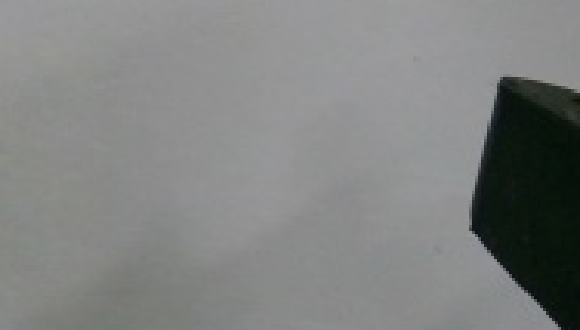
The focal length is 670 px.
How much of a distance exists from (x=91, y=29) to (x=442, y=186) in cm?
9.3

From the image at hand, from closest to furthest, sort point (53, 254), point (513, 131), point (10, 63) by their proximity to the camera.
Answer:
point (513, 131) → point (53, 254) → point (10, 63)

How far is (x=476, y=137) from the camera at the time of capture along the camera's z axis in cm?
16.6

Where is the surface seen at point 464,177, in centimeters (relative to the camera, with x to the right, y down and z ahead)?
(3.8, 0.3, 16.0)

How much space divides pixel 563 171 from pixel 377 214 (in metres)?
0.07

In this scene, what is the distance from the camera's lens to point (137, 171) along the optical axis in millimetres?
146

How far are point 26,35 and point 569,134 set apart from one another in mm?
130

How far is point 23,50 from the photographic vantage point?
0.517ft

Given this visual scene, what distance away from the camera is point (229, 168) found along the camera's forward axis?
0.494 ft

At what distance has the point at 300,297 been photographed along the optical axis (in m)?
0.14

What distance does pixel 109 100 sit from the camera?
15.4 centimetres

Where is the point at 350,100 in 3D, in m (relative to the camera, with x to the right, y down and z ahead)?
(0.014, -0.016, 0.166)

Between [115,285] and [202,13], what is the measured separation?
77 mm

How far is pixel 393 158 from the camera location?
0.16m

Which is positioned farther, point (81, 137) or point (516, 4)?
point (516, 4)

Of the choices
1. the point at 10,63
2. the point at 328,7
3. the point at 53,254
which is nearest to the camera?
the point at 53,254

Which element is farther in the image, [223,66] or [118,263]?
[223,66]

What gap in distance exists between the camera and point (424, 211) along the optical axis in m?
0.15

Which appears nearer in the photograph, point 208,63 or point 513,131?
point 513,131

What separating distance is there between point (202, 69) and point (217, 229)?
1.70 inches

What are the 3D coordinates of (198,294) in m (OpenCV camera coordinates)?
(-0.019, 0.026, 0.134)

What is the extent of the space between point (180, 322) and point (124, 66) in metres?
0.07

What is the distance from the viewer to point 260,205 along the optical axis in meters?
0.15
